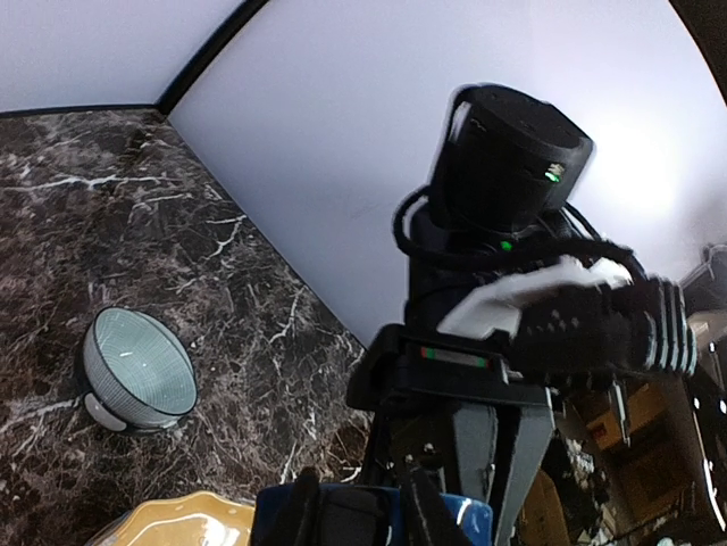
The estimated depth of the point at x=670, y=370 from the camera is 7 cm.
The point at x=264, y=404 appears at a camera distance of 47 cm.
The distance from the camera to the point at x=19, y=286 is 28 cm.
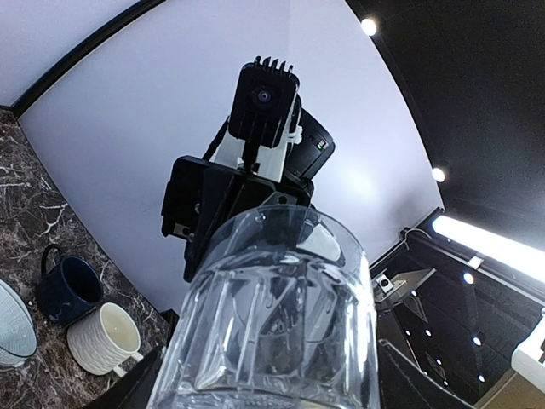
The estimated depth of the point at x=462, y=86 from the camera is 189 cm.
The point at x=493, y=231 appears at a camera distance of 57 cm.
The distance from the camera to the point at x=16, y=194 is 42 cm.
